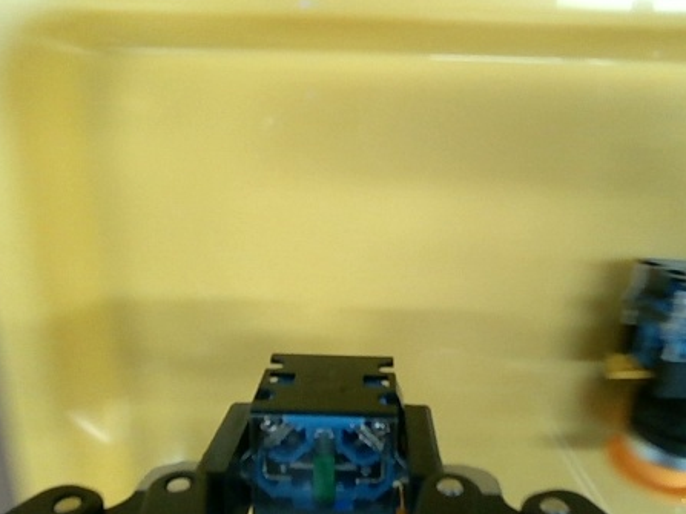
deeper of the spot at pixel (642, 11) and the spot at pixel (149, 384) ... the spot at pixel (149, 384)
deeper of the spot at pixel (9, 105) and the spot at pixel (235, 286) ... the spot at pixel (235, 286)
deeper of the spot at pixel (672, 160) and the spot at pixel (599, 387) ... the spot at pixel (599, 387)
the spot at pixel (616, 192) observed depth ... 196 mm
